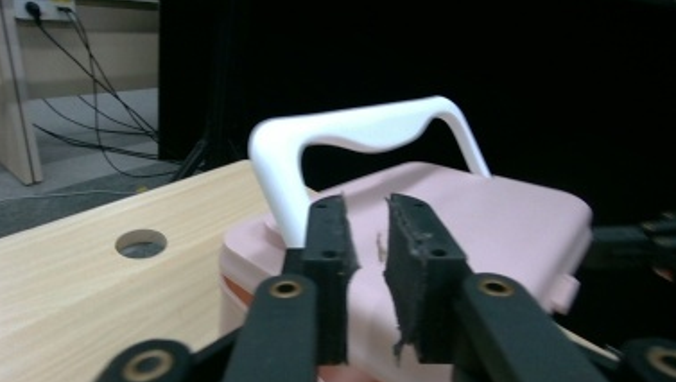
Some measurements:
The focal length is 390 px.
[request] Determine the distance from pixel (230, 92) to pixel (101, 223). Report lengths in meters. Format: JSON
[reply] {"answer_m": 1.010}
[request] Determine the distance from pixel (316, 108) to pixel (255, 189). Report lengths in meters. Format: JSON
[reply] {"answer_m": 0.749}
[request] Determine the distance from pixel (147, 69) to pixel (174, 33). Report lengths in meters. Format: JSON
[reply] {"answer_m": 0.335}
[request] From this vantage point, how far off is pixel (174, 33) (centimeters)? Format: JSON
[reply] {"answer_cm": 123.3}
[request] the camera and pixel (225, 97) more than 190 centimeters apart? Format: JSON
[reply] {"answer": false}
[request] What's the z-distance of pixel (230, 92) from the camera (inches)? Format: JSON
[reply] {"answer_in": 53.1}
